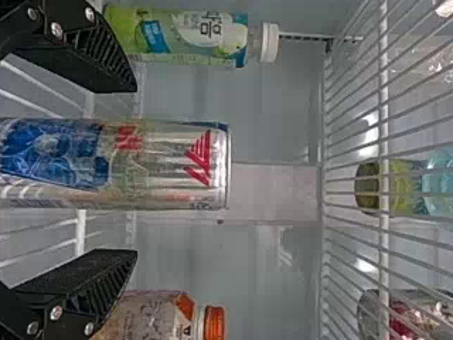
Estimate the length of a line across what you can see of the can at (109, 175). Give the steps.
True size: about 4.8 cm
Edges: (109, 122), (109, 208)
Apparent size = 208 - 122 = 86 px
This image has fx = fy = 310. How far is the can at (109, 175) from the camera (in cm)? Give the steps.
Distance from the camera = focal length * true size / apparent size = 310 * 4.8 / 86 = 17.3 cm
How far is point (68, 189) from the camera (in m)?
0.16
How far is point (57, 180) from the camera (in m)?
0.16
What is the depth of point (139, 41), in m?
0.31
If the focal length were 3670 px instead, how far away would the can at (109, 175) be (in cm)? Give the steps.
Distance from the camera = focal length * true size / apparent size = 3670 * 4.8 / 86 = 204.8 cm
